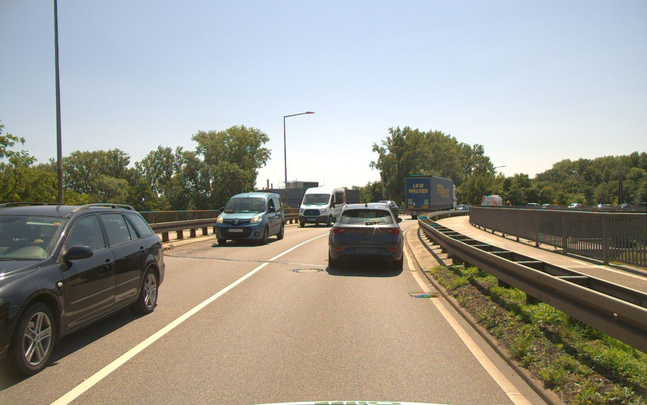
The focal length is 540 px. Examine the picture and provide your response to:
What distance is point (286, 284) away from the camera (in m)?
10.3

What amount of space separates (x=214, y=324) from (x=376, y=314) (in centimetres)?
226

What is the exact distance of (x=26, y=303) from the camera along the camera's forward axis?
4.76 m

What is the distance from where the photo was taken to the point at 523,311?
6.43 m

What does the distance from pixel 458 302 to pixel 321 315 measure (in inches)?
83.0

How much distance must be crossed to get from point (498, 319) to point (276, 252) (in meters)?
10.7

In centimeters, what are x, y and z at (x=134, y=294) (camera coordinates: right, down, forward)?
(-296, 138, 830)

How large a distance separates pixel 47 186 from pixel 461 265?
1401 cm

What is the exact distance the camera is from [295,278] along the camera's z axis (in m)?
11.2

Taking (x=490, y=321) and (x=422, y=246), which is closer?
(x=490, y=321)

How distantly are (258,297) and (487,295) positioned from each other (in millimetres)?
3611

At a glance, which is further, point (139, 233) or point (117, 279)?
point (139, 233)

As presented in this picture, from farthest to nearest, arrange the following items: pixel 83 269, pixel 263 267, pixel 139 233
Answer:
pixel 263 267
pixel 139 233
pixel 83 269

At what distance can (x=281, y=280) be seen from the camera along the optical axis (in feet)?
35.7

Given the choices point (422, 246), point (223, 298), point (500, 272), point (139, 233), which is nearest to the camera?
point (500, 272)

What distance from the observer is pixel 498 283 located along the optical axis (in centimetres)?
867

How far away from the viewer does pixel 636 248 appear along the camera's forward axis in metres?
9.65

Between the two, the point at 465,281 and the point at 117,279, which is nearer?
the point at 117,279

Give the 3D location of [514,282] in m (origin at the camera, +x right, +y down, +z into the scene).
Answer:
(2.32, 0.99, 6.80)

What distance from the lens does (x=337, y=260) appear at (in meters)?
11.6

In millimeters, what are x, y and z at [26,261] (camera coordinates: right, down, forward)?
(-2955, 575, 5309)

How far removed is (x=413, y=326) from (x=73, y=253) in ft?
13.9

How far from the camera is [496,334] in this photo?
240 inches
